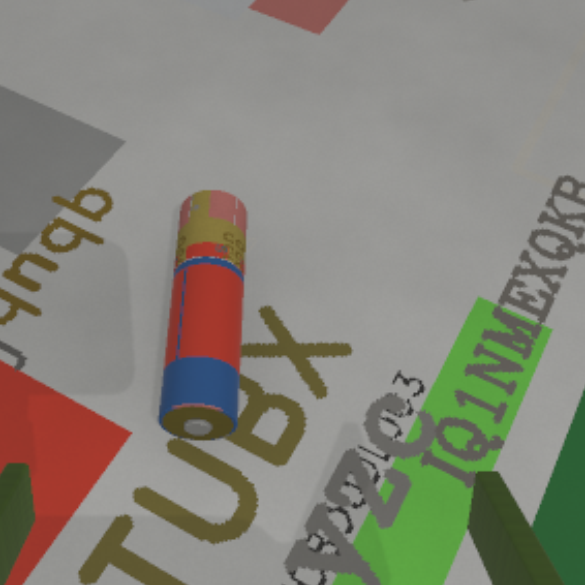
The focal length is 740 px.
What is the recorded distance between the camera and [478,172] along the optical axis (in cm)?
23.9

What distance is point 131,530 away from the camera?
6.28 inches

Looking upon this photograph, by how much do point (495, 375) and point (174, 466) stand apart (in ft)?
0.28

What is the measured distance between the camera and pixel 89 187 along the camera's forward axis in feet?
0.72

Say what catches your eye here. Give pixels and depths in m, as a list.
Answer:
- battery [205,319]: 0.174 m

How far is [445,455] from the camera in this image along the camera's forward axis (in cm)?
17.9

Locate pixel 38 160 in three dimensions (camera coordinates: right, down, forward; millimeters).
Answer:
(-77, -40, 225)

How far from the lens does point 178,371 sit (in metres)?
0.17

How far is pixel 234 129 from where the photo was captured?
0.24m

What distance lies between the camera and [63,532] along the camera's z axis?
0.16m

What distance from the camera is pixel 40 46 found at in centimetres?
25.7

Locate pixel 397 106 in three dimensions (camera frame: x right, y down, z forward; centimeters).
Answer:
(3.3, -5.9, 25.4)

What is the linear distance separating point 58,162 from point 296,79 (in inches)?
3.31
